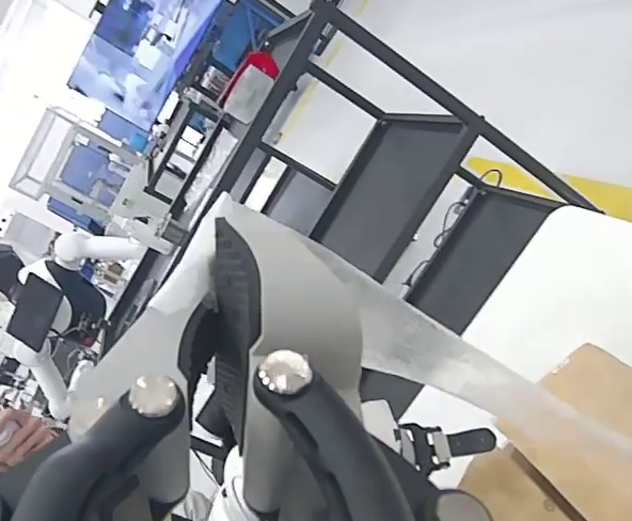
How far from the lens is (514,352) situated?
80.9 cm

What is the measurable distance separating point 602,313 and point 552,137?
118.9cm

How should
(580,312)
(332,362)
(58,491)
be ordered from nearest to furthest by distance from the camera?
(58,491) → (332,362) → (580,312)

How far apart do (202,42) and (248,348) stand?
384.7 cm

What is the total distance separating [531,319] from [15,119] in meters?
5.52

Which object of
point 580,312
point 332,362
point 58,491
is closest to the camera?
point 58,491

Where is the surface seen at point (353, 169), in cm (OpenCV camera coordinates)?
(8.1, -20.2, 121.2)

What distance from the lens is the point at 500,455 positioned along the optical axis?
519 mm

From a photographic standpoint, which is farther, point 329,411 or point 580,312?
point 580,312

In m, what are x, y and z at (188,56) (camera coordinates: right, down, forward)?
(-0.923, -1.440, 3.521)

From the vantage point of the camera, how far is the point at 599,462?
444 millimetres

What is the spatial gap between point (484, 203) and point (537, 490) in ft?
3.25

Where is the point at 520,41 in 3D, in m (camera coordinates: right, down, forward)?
(0.825, -0.878, 2.141)

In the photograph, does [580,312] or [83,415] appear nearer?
[83,415]

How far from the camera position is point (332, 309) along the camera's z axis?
0.10 m

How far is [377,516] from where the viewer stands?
6.9 centimetres

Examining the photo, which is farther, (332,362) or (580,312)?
(580,312)

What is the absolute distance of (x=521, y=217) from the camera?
1.25m

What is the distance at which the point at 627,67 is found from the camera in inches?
64.12

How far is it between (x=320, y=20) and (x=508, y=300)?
524 millimetres

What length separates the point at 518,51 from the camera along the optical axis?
2116 millimetres

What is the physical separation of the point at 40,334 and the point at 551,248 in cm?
148.5

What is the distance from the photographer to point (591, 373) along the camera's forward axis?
496 mm
